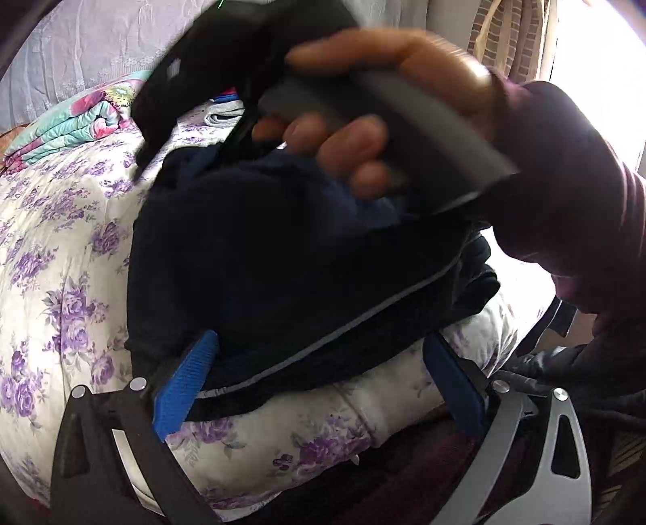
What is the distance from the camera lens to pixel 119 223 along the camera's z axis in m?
0.164

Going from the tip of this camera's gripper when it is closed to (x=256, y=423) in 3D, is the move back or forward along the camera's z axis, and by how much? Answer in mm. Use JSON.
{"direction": "back", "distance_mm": 34}

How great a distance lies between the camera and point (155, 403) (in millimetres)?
54

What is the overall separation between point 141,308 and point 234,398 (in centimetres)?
6.8

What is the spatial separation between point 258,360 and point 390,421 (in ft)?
0.266

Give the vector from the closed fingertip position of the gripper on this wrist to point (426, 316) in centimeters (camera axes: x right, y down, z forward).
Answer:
(6.1, -0.5, 0.0)

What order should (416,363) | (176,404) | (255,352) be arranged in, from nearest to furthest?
(176,404)
(255,352)
(416,363)

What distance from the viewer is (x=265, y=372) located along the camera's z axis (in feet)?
0.330

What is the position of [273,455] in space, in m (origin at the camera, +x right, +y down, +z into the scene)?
(-0.023, 0.092, 0.092)

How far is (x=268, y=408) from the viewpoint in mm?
103

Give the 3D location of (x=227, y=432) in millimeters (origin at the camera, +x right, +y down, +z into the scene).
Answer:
(-44, 79, 91)

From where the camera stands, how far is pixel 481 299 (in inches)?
6.19

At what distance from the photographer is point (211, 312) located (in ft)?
0.380

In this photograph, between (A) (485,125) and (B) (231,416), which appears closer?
(A) (485,125)

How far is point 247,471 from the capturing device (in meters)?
0.084

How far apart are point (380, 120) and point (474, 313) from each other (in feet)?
0.488

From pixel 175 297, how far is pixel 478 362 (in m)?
0.204

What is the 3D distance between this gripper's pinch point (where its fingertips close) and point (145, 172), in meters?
0.285

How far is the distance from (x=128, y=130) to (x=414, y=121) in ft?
1.735

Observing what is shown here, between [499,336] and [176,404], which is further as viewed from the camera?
[499,336]

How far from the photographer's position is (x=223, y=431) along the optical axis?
0.090m

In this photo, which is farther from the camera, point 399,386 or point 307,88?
point 399,386

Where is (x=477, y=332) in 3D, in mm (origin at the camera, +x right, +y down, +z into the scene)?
(117, 52, 155)

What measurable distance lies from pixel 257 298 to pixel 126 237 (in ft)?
0.452

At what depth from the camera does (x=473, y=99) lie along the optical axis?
62mm

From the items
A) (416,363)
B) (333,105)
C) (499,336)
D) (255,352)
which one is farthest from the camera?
(499,336)

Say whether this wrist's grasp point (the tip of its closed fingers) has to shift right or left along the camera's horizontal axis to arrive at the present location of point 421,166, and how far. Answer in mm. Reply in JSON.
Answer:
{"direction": "right", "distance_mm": 34}
